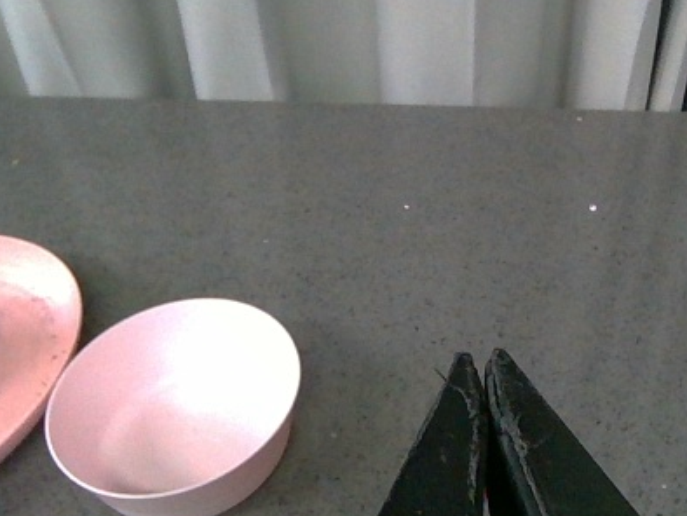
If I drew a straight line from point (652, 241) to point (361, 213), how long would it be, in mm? 215 mm
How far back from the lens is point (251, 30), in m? 0.643 m
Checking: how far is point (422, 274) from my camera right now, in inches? 18.4 in
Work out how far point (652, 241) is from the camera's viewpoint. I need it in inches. 18.8 in
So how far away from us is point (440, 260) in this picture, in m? 0.477 m
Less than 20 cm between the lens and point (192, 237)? no
